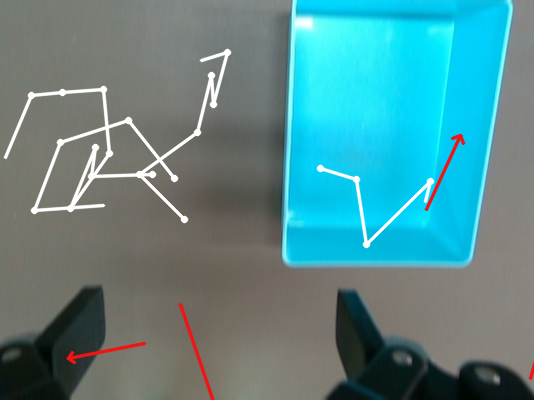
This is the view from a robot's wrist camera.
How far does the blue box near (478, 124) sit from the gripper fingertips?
43.1 cm
